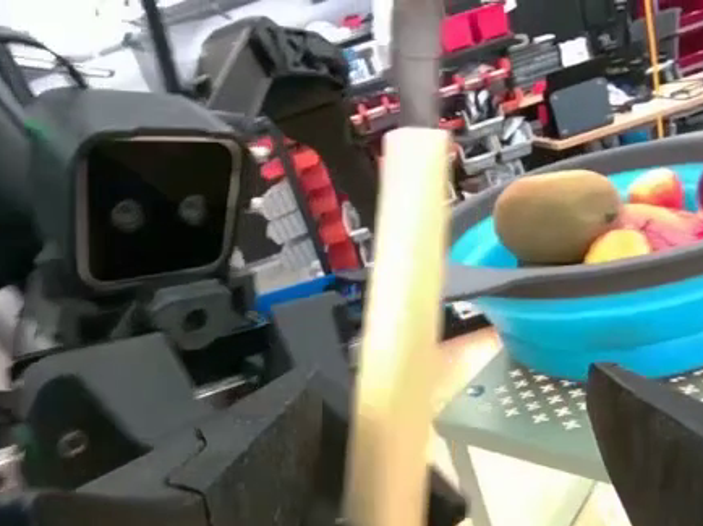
Advance the TCP 7.4cm along its approach direction: would it remain short of the bowl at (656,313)?
(A) Yes (B) No
A
Side offset from my fingertips to the bowl?
(A) right by 9cm (B) left by 9cm
A
In this wrist-cam shot, is the pale cream stick on the left or the right side of the fingers?
(A) right (B) left
B
